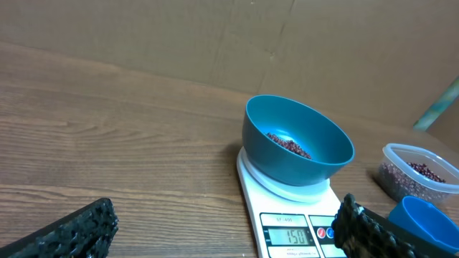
delta to the blue scoop @ (424, 215) (gripper frame) - Right 323 mm / down 224 mm / forward 211 mm.
Aim at the display @ (285, 236) image vertical direction - Down.
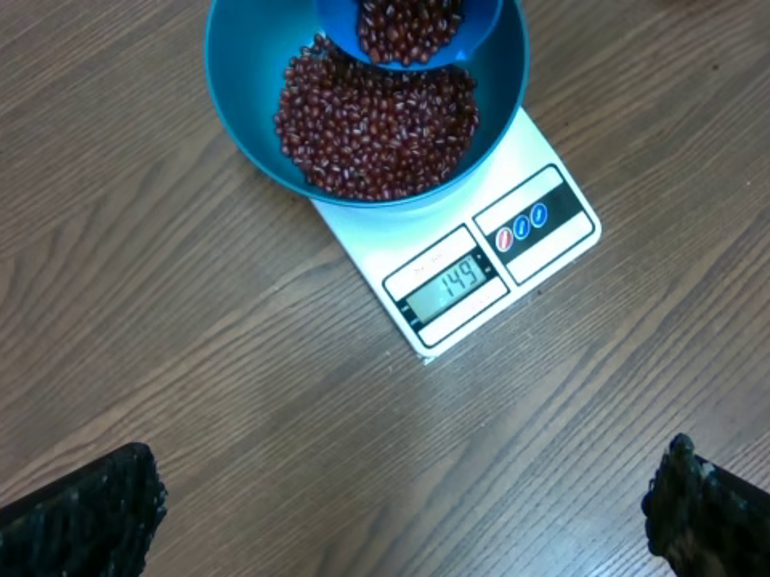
delta to the blue scoop @ (344, 32) (gripper frame) - Left 43 mm / up 74 mm / forward 272 mm.
Aim at the blue bowl @ (259, 29) image vertical direction - Up.
